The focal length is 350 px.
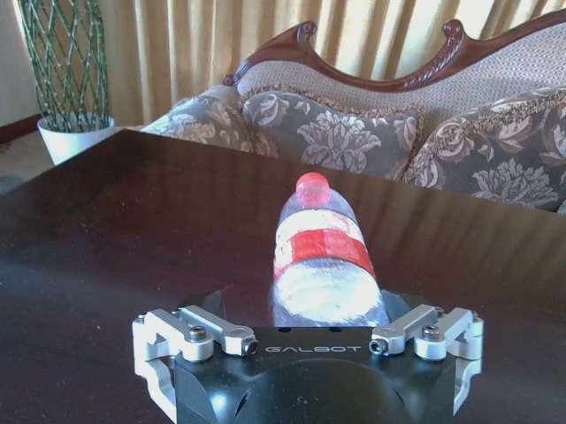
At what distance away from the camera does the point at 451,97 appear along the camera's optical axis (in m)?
1.396

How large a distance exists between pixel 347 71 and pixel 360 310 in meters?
1.984

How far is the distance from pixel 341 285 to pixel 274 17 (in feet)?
6.753

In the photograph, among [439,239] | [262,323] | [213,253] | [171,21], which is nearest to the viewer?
[262,323]

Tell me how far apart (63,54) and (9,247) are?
1.609 meters

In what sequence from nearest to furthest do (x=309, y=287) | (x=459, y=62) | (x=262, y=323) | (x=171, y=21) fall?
1. (x=309, y=287)
2. (x=262, y=323)
3. (x=459, y=62)
4. (x=171, y=21)

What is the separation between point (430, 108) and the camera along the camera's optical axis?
1.409 meters

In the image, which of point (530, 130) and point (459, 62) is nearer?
point (530, 130)

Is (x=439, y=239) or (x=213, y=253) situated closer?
(x=213, y=253)

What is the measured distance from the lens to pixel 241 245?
310 mm

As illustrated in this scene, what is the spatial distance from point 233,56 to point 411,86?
43.68 inches

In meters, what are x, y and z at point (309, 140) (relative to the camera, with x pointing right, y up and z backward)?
(0.094, 0.288, -1.331)

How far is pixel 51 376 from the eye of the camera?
0.643 ft

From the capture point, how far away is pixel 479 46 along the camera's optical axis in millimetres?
1374

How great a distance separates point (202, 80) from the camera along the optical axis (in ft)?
7.120

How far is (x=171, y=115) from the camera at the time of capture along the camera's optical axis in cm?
117.9

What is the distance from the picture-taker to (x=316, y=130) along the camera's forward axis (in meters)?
1.326

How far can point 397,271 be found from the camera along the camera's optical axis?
301mm

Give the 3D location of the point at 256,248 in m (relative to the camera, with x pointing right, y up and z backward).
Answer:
(-0.025, -0.029, -0.308)

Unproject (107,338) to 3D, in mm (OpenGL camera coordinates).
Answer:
(-112, -78, -219)

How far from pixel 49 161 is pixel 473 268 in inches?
91.71

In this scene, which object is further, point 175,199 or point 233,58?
point 233,58

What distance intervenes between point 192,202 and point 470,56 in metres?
1.469
